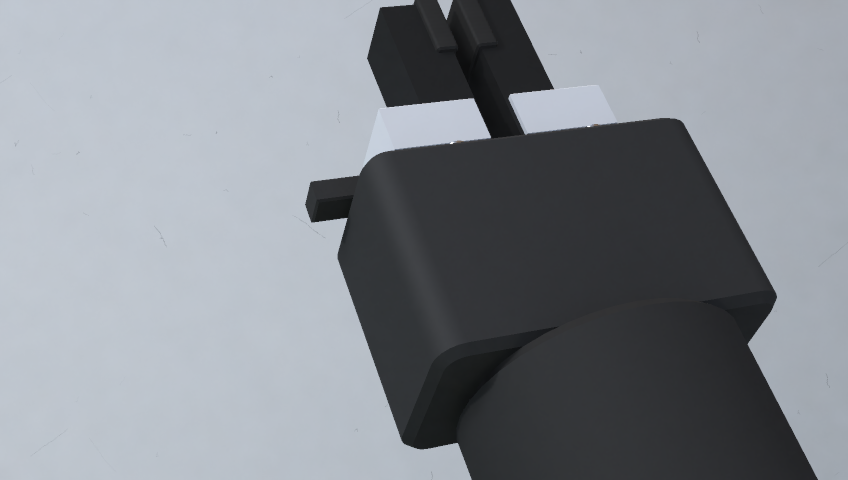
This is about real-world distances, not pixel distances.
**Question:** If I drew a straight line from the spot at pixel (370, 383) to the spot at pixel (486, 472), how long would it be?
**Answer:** 107.7 cm

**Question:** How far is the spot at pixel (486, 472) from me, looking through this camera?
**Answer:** 28.1 cm

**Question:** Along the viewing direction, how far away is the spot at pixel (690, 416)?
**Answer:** 26.3 cm

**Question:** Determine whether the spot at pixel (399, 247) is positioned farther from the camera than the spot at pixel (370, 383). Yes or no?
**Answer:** No

